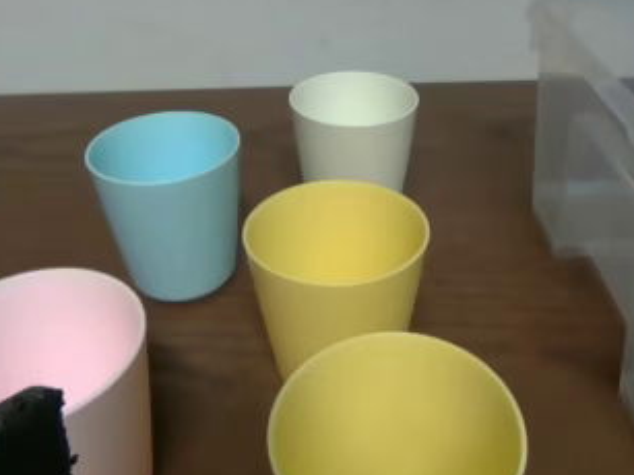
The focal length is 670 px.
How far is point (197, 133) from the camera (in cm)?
36.1
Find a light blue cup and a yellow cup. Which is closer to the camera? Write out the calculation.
Light blue cup: at (160, 160), depth ≈ 36.3 cm
Yellow cup: at (335, 234), depth ≈ 31.8 cm
Comparison: 31.8 < 36.3
Answer: yellow cup
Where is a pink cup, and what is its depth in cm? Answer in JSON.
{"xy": [46, 327], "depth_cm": 25.8}
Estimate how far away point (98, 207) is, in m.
0.434
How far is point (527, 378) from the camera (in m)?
0.320
